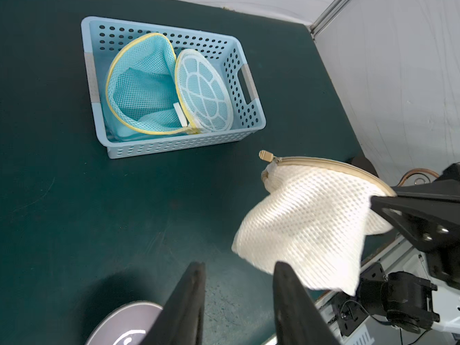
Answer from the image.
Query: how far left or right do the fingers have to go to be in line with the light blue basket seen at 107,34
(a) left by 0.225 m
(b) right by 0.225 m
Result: a
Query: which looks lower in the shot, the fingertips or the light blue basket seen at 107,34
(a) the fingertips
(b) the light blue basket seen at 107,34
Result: a
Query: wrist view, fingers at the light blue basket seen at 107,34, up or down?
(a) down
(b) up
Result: b
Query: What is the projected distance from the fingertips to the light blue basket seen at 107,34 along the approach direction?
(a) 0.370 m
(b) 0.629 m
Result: a
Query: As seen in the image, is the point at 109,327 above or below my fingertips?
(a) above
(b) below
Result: b
